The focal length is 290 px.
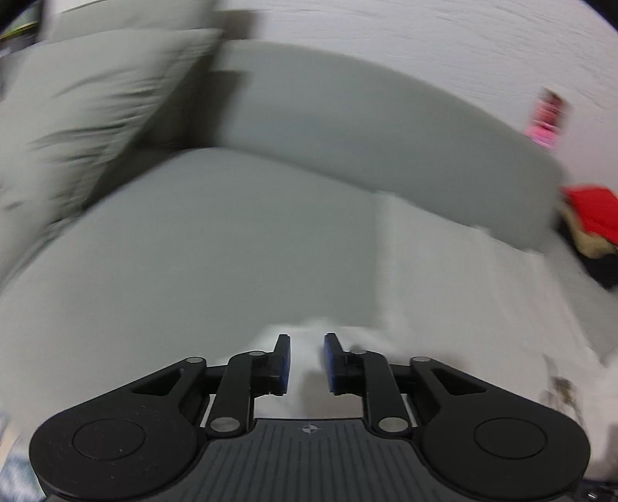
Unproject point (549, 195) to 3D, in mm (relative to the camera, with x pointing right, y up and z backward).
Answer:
(566, 185, -488)

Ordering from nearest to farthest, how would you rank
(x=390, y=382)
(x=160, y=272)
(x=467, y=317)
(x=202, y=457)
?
(x=202, y=457), (x=390, y=382), (x=160, y=272), (x=467, y=317)

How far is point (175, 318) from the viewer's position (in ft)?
0.877

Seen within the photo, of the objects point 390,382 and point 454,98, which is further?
point 454,98

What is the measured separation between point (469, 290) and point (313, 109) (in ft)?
1.489

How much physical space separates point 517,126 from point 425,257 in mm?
503

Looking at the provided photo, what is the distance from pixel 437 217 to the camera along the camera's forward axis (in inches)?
21.12

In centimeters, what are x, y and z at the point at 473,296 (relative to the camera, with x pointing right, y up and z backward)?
(25.3, -3.6, -39.5)

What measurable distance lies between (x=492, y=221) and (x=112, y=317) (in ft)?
2.276

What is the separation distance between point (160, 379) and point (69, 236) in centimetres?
38.3

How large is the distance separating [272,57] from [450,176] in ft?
1.520

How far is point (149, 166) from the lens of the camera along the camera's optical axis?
1.531ft

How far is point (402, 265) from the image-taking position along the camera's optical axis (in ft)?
1.326

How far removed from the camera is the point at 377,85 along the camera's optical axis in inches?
19.17

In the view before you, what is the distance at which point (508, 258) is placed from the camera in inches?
20.02

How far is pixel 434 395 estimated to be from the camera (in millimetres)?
71

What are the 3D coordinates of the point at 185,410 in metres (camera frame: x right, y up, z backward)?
(-0.035, -0.038, -0.068)

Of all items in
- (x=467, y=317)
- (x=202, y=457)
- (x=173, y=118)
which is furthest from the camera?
(x=173, y=118)

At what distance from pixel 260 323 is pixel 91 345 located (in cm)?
18.1

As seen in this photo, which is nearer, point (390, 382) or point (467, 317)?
point (390, 382)

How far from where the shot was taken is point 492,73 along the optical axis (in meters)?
0.463

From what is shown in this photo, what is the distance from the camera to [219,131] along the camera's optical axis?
56.5 cm
